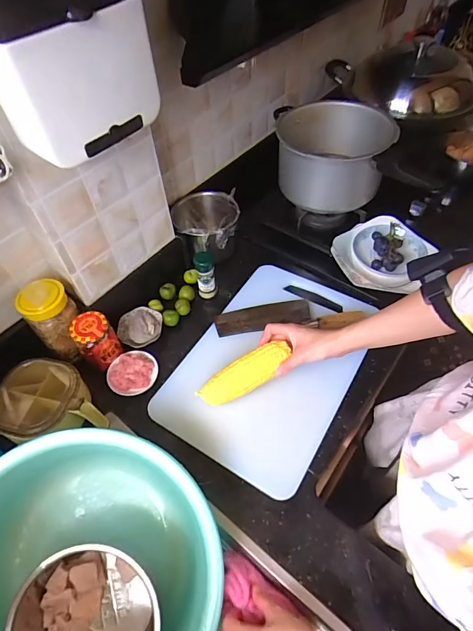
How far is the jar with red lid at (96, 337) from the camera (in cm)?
73.3
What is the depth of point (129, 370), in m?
0.725
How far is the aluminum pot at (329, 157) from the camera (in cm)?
92.3
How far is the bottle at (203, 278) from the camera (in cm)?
84.0
